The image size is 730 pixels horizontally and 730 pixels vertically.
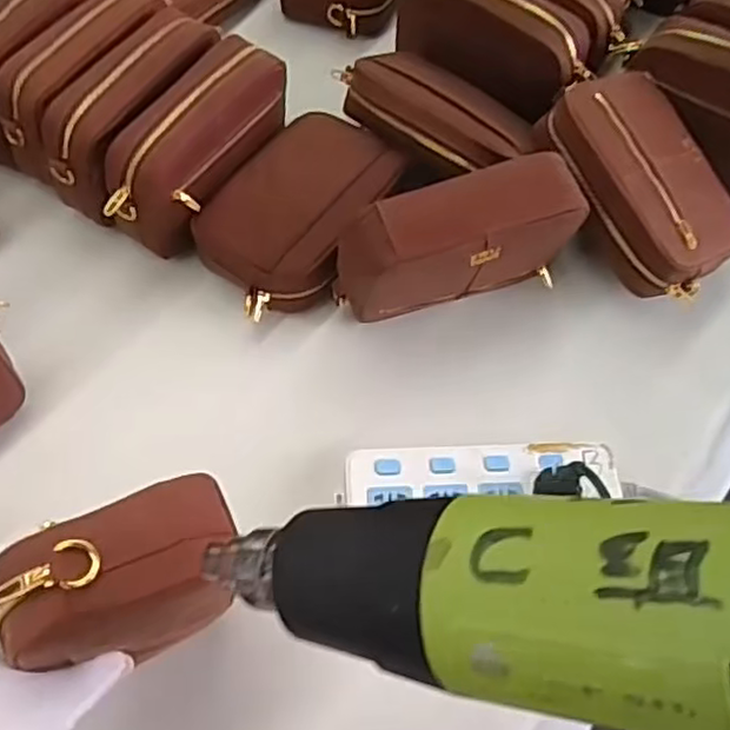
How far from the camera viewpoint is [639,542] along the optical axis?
0.739 ft

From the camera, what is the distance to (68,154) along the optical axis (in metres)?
0.61

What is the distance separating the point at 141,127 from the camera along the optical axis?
602mm

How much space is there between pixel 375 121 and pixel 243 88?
12.5cm

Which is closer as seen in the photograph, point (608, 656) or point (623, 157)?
point (608, 656)

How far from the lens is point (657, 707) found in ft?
0.70

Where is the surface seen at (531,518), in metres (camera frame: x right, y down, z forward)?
(0.054, 0.050, 0.250)

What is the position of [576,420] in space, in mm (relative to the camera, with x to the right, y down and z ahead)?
(173, 46, 635)

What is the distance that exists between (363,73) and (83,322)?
330mm

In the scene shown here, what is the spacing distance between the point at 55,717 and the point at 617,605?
0.30 metres

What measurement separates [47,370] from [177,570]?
321 millimetres

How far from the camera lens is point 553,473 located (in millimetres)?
570

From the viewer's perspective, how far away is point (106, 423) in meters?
0.62

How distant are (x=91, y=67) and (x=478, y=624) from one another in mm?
574

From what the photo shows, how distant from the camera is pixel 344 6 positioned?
2.621 feet

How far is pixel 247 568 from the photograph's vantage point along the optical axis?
323mm

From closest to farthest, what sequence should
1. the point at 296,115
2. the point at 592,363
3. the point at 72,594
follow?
the point at 72,594
the point at 592,363
the point at 296,115

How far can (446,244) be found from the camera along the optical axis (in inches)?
22.22

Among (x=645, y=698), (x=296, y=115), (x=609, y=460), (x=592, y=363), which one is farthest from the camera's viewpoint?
(x=296, y=115)

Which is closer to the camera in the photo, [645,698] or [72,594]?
[645,698]

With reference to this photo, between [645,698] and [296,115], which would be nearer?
[645,698]

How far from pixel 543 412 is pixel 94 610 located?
0.40m

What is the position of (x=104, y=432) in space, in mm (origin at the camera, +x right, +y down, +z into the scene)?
(-213, 55, 618)
